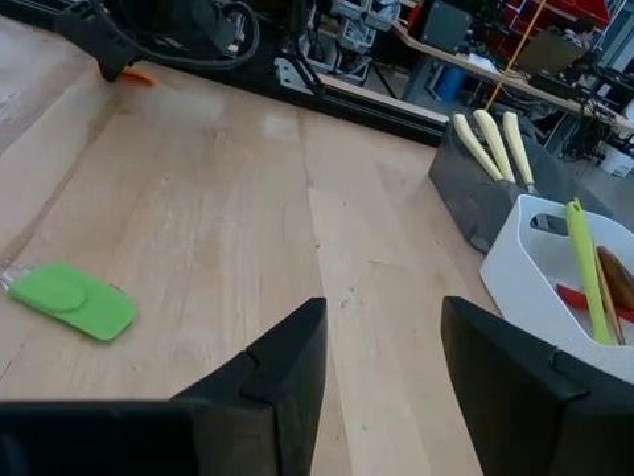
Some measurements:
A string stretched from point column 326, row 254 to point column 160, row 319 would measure 14.3 cm.
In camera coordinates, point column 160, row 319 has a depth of 25.1 cm.
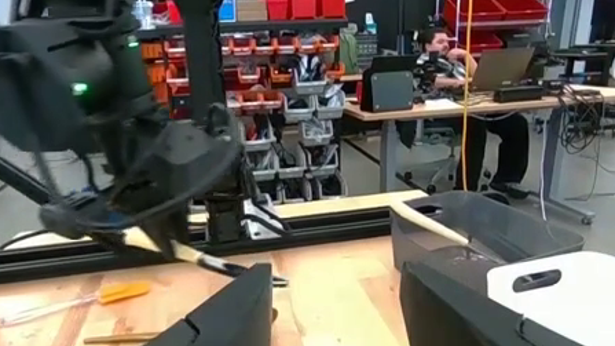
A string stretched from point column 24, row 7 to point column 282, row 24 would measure 192.9 cm.
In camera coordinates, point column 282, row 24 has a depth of 214.8 cm.
